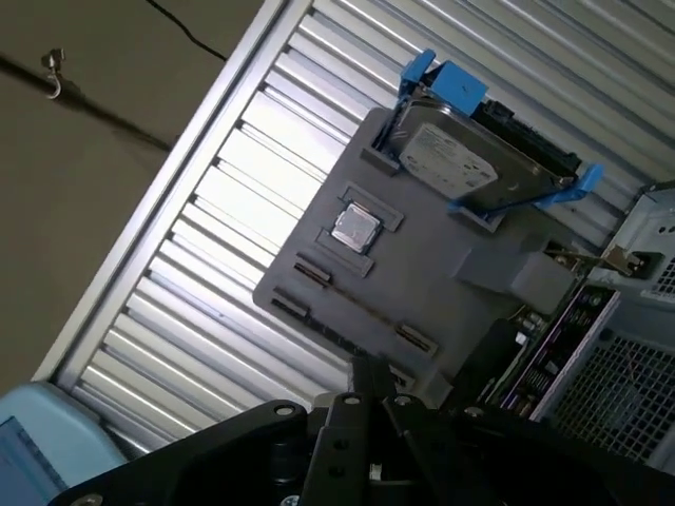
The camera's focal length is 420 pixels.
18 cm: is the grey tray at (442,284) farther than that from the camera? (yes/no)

yes

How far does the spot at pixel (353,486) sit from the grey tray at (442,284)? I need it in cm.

approx. 31.3 cm

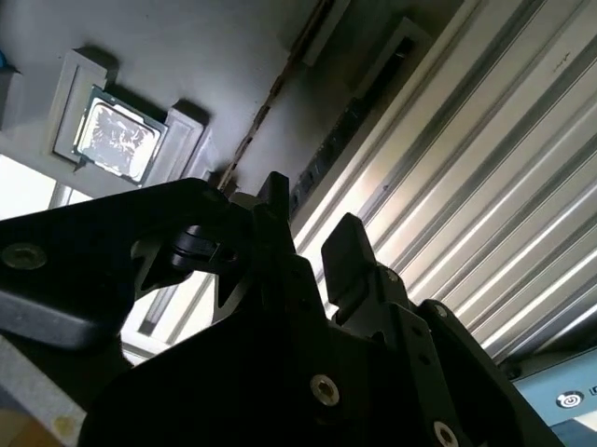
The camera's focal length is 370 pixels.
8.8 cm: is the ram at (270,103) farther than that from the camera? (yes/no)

yes

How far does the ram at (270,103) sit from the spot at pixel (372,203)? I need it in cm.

approx. 8.1 cm

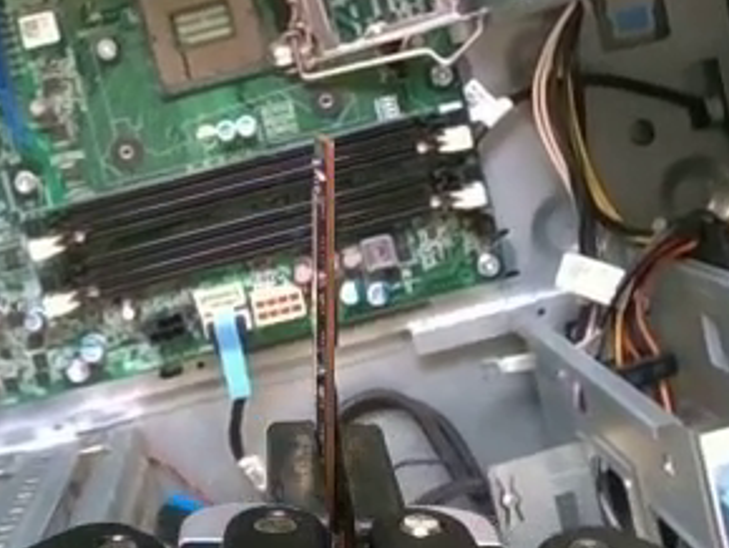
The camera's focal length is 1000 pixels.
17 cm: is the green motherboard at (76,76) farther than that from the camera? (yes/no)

yes

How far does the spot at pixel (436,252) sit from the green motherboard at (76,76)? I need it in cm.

approx. 14.6 cm

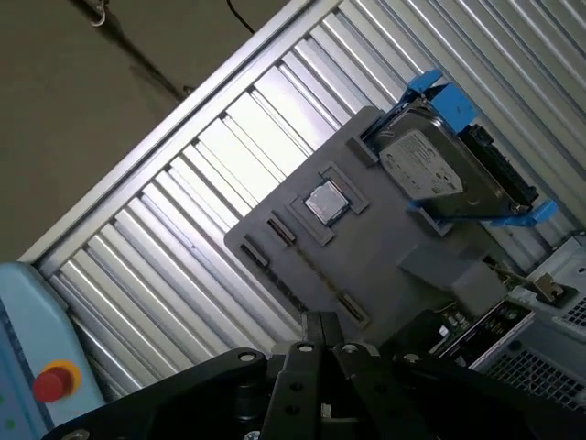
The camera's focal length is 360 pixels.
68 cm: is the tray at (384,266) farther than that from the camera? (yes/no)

no

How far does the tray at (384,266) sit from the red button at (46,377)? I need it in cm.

approx. 33.8 cm

